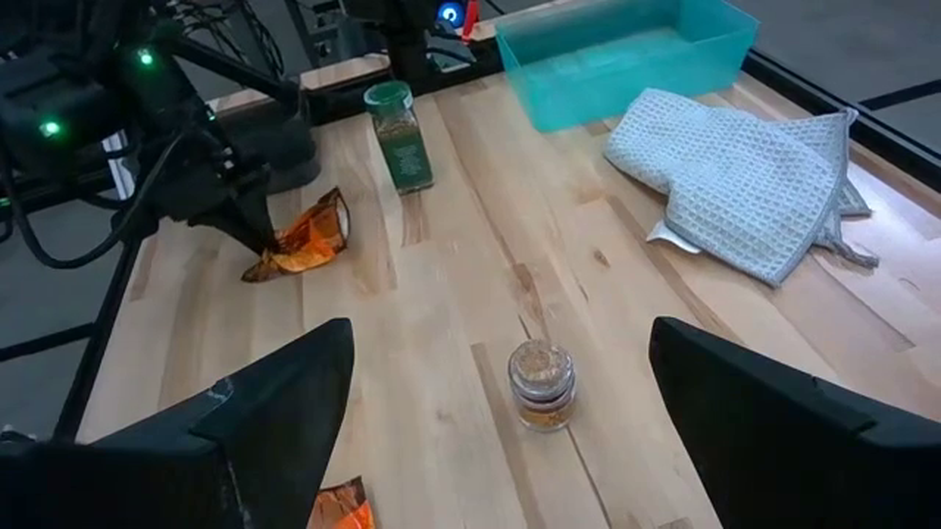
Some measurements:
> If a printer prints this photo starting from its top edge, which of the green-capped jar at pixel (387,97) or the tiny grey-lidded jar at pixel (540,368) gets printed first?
the green-capped jar
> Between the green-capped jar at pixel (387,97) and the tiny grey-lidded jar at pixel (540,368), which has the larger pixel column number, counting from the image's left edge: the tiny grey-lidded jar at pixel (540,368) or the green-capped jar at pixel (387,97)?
the tiny grey-lidded jar
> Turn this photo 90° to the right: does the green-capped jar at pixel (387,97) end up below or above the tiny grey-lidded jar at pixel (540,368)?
above
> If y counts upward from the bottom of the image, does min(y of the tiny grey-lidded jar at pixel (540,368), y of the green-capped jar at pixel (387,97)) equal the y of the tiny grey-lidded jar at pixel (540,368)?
yes
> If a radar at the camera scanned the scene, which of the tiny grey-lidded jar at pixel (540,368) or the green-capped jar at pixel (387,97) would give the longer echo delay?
the green-capped jar
